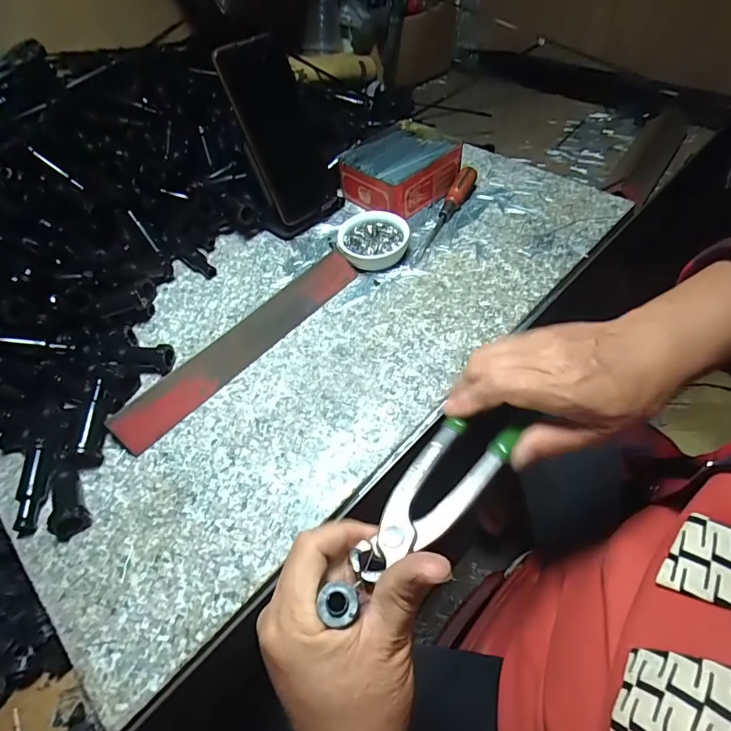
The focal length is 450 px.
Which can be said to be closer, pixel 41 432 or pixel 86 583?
pixel 86 583

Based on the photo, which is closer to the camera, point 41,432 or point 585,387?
point 585,387

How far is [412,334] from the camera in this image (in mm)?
409

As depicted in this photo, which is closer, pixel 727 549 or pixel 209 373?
pixel 727 549

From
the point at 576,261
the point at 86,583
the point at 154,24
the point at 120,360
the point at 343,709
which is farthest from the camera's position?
the point at 154,24

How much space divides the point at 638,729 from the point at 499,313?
0.30 meters

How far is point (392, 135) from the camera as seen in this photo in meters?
0.56

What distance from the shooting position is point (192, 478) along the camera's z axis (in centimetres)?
34.0

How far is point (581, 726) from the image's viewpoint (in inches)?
9.68

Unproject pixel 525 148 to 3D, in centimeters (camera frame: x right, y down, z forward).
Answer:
(22.6, -30.7, 63.3)

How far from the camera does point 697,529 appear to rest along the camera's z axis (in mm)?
227

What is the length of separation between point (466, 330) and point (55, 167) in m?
0.46

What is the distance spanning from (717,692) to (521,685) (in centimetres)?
18.5

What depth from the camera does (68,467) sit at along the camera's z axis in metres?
0.35

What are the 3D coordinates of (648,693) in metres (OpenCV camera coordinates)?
(0.122, 0.142, 0.193)

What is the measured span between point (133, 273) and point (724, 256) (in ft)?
1.63

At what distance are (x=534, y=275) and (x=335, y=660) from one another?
1.243 feet

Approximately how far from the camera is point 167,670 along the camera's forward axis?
26.5 cm

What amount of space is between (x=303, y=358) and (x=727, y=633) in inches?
12.72

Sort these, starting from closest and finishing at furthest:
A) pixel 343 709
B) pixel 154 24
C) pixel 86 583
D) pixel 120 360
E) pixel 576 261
1. pixel 343 709
2. pixel 86 583
3. pixel 120 360
4. pixel 576 261
5. pixel 154 24

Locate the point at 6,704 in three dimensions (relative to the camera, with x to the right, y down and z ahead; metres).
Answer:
(-0.227, 0.215, 0.283)

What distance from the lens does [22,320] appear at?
38.4 cm

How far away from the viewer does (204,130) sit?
0.53 metres
